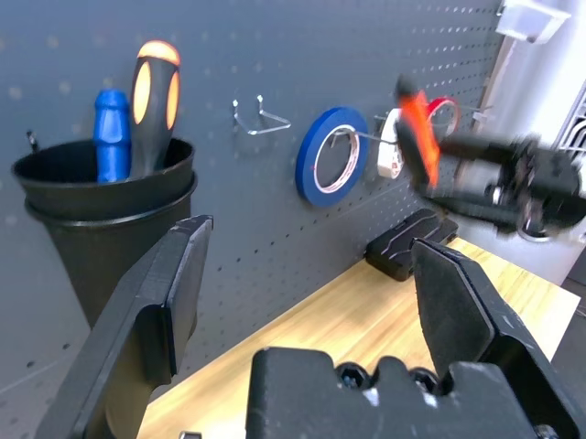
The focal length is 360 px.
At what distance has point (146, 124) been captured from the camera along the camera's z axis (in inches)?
8.32

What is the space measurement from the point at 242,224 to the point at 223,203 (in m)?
0.034

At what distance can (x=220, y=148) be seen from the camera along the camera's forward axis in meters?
0.304

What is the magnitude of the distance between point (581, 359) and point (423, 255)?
4.374 ft

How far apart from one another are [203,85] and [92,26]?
8.0 centimetres

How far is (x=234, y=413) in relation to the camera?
396 millimetres

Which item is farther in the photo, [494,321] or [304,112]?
[304,112]

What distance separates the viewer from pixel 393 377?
0.063 metres

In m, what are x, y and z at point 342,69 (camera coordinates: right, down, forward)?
(0.052, -0.157, 0.372)

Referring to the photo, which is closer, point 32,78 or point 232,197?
point 32,78

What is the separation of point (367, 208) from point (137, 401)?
1.535 feet

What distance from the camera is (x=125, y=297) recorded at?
0.079 metres

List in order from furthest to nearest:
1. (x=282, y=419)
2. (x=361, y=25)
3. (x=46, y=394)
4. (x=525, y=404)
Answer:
(x=361, y=25)
(x=46, y=394)
(x=525, y=404)
(x=282, y=419)

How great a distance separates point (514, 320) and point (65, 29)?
25.5 cm

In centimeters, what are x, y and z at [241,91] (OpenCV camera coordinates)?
(-4.2, -10.7, 29.8)

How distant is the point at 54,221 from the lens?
188 millimetres

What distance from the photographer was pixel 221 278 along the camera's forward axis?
36.3 cm

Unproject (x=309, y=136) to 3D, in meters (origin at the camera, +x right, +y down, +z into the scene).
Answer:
(0.018, -0.086, 0.367)

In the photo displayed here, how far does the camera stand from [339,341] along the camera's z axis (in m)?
0.471

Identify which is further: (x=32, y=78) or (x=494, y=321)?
(x=32, y=78)

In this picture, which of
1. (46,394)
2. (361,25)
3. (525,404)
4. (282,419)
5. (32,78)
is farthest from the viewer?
(361,25)

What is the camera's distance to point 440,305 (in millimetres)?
103

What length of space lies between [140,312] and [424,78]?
1.665 feet
